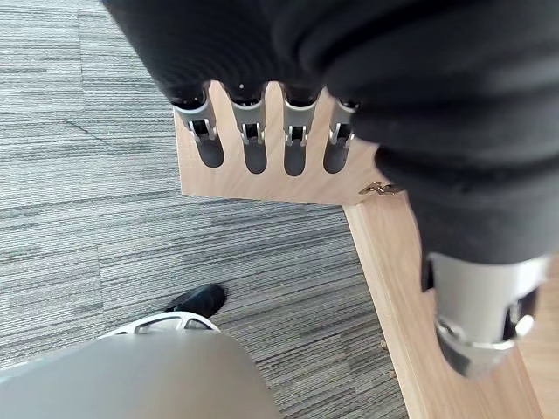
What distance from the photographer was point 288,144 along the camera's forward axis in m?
0.164

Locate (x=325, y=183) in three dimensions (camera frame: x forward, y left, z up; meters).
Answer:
(0.547, -0.080, 0.071)

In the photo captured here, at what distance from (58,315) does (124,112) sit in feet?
1.513

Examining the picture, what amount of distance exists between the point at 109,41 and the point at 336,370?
0.992 m

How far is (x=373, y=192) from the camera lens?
0.615 metres

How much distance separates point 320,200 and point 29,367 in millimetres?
577

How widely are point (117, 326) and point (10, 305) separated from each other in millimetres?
180

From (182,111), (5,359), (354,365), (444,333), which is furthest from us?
(354,365)

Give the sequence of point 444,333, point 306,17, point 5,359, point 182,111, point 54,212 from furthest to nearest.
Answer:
point 54,212
point 5,359
point 182,111
point 444,333
point 306,17

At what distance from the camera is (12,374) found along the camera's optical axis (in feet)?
0.350

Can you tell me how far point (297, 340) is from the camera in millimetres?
597

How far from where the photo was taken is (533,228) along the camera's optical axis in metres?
0.043

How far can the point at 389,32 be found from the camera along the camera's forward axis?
0.041 meters

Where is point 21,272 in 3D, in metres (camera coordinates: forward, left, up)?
(0.480, 0.486, -0.101)

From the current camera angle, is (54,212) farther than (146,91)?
No

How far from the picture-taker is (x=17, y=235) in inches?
19.47

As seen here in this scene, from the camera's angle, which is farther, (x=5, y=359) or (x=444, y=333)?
(x=5, y=359)

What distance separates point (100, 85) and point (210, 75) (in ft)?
2.519

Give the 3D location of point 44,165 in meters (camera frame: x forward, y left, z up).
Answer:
(0.547, 0.503, 0.109)

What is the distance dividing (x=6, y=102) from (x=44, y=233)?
0.316 m

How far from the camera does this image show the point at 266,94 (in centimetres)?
29.9

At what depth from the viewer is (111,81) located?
0.651 meters

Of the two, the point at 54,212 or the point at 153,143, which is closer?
the point at 54,212
